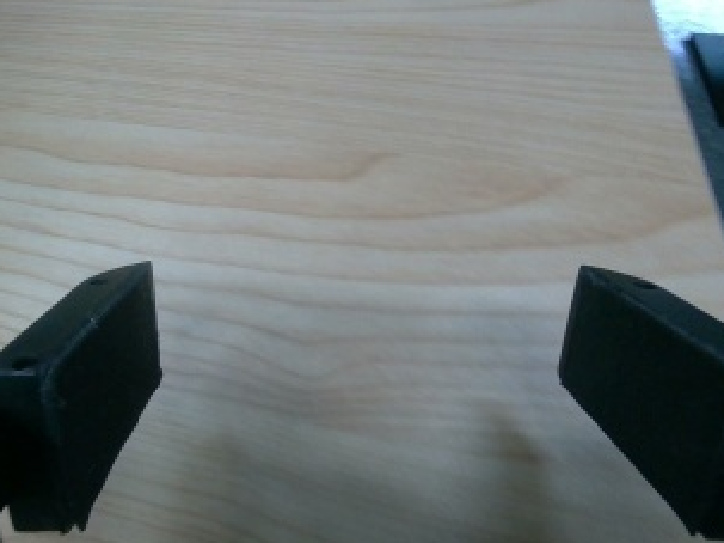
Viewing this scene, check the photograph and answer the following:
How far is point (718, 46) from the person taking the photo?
4.028ft

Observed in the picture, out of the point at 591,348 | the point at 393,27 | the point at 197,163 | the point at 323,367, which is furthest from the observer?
the point at 393,27

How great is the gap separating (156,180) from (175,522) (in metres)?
0.095

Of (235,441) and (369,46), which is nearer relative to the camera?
(235,441)

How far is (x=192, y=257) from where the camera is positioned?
135 millimetres

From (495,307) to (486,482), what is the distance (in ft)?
0.136

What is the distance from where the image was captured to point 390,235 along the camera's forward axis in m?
0.142

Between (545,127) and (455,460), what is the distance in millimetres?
109

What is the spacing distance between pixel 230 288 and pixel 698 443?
9.8 cm

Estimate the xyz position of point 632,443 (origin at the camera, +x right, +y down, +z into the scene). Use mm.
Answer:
(41, 27, 85)

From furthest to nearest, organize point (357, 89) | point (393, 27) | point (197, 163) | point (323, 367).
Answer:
point (393, 27) → point (357, 89) → point (197, 163) → point (323, 367)

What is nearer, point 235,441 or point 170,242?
point 235,441

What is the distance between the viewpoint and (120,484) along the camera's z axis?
10.3 centimetres

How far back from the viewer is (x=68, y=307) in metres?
0.073

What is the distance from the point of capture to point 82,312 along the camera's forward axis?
7.1 centimetres

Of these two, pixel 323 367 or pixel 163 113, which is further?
pixel 163 113

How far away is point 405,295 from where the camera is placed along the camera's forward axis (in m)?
0.131

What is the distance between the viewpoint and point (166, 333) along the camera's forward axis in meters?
0.122

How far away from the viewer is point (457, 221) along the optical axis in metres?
0.145

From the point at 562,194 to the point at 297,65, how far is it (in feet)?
0.325

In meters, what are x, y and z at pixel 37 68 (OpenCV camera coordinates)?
(-0.119, -0.075, 0.178)

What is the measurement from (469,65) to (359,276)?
0.096 metres

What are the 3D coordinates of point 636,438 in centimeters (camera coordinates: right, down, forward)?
(4.2, 2.5, 8.4)
